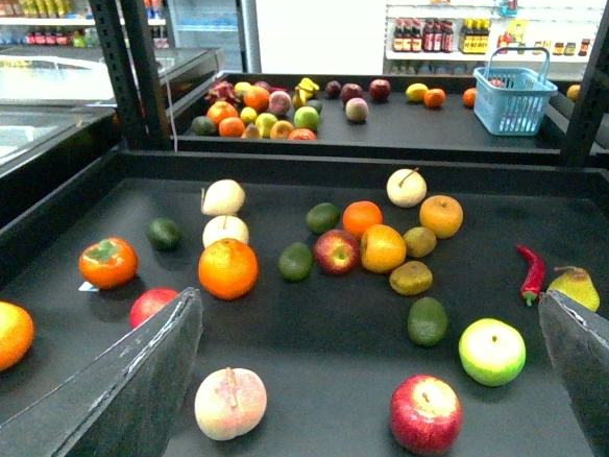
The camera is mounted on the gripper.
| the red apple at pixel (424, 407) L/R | right |
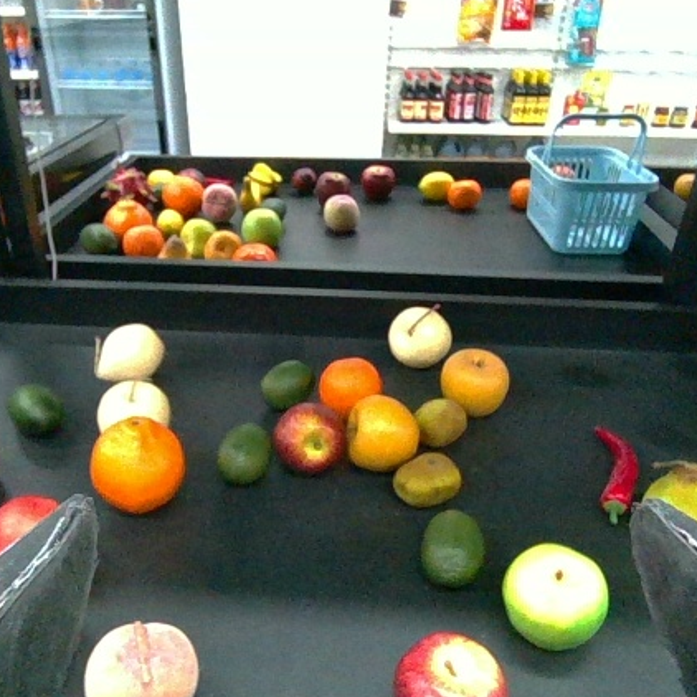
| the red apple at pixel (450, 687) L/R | right |
